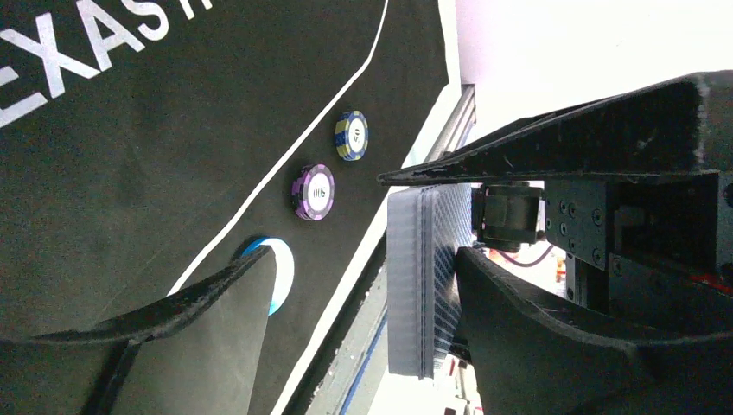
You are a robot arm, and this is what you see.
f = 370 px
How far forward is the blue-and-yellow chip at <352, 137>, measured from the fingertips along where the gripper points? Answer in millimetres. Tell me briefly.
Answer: Close to 156 millimeters.
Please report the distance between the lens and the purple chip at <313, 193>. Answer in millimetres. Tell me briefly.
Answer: Estimated at 260 millimeters.
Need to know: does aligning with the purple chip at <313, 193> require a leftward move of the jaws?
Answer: yes
